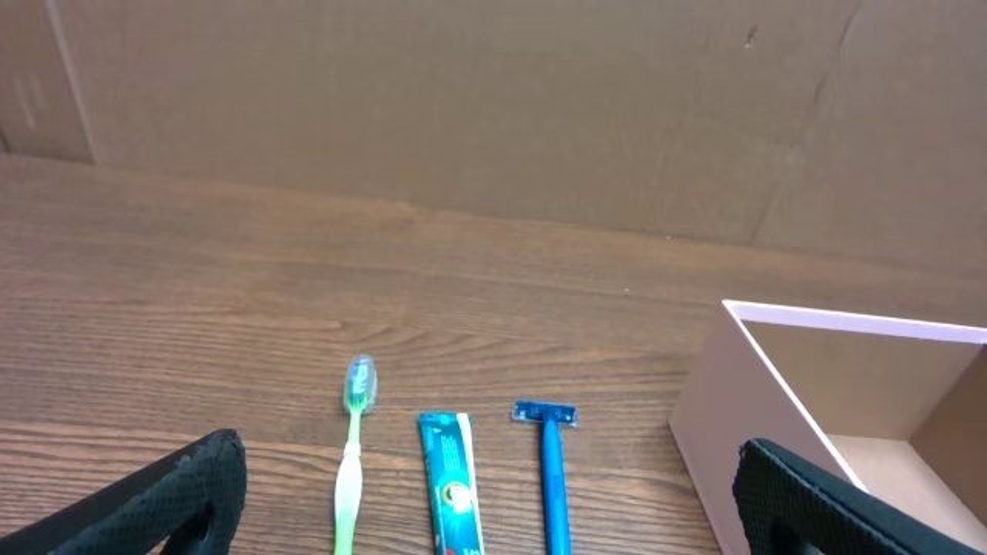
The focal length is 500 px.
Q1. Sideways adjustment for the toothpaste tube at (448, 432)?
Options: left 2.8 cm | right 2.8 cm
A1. left 2.8 cm

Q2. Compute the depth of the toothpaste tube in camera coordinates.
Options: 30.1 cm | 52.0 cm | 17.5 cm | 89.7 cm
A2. 30.1 cm

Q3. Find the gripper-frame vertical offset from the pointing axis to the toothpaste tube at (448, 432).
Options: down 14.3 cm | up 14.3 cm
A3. down 14.3 cm

